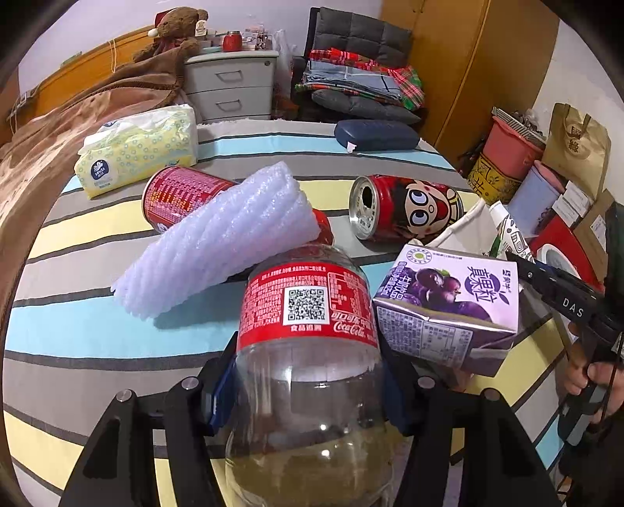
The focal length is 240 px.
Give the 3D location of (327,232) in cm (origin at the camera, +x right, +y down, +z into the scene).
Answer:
(1.0, -2.3, 13.9)

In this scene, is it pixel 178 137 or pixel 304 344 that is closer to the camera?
pixel 304 344

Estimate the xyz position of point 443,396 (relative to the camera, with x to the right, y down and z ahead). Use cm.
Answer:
(4.6, 4.3, 6.5)

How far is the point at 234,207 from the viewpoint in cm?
9.0

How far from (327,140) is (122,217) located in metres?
0.246

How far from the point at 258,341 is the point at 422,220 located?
13.4 cm

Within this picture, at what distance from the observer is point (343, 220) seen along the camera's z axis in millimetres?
188

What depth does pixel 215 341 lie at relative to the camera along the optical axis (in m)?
0.120

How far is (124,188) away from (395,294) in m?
0.256

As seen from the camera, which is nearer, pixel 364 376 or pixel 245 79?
pixel 364 376

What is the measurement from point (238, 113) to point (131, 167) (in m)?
0.861

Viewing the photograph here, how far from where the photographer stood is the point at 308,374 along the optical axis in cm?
7.2

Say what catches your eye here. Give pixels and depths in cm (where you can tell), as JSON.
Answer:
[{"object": "striped bed", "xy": [98, 335]}, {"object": "red can", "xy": [179, 195], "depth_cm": 11.7}, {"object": "cartoon-face can", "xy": [406, 207], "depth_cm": 14.5}, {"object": "purple drink carton", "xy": [449, 308], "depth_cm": 8.9}, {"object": "clear cola bottle", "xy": [308, 351]}, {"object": "white foam net sleeve", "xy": [218, 242]}]

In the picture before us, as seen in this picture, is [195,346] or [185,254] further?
[195,346]

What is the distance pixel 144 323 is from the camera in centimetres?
11.5

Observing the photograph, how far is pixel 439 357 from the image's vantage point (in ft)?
0.313

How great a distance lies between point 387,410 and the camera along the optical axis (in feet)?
0.246

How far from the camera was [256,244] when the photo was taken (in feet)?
0.312
